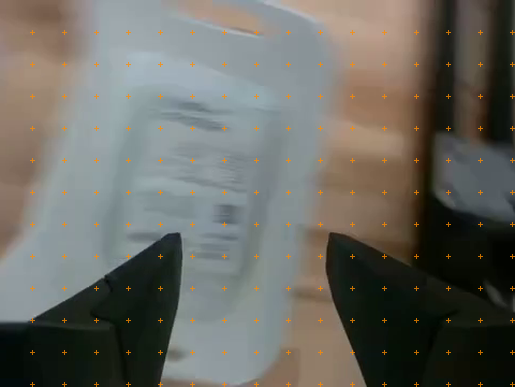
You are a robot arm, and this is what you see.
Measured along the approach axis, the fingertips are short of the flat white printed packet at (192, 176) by 124 millimeters.
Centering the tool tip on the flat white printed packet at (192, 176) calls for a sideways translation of 34 millimeters left.
